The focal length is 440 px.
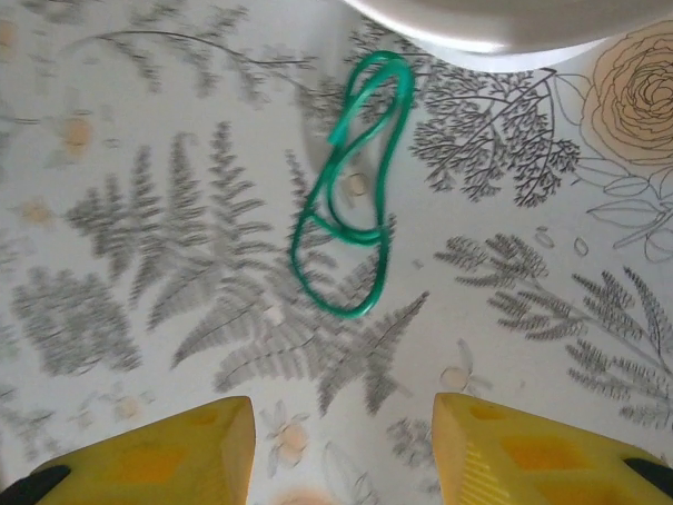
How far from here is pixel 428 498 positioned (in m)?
0.15

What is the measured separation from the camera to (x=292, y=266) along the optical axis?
0.16 metres

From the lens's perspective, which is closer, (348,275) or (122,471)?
(122,471)

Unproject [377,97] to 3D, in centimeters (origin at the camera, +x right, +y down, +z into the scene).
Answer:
(1.3, -5.1, 14.2)

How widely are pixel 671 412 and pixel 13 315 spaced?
0.27 m

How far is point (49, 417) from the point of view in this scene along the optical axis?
0.21 metres

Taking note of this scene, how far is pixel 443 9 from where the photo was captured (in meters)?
0.07

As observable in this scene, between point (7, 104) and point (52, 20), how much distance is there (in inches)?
1.75

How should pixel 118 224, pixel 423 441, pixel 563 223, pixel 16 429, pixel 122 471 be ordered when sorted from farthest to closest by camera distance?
pixel 16 429, pixel 118 224, pixel 423 441, pixel 563 223, pixel 122 471

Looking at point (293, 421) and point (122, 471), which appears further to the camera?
point (293, 421)

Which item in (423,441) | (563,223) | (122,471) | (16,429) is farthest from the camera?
(16,429)

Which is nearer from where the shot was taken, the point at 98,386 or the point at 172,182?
the point at 172,182

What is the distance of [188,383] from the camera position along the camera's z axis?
18.0 centimetres

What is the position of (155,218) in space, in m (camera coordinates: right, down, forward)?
(-0.073, -0.014, 0.175)

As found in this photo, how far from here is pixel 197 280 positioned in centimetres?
17.2

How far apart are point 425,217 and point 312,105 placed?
0.06 m

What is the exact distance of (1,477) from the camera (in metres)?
0.23

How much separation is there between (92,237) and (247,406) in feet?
0.45

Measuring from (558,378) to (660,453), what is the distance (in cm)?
3.5

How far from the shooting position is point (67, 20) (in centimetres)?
17.7

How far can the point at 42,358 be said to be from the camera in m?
0.20

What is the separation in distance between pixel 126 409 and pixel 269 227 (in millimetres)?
110

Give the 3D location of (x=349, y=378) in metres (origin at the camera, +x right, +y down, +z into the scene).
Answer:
(0.005, 0.046, 0.157)
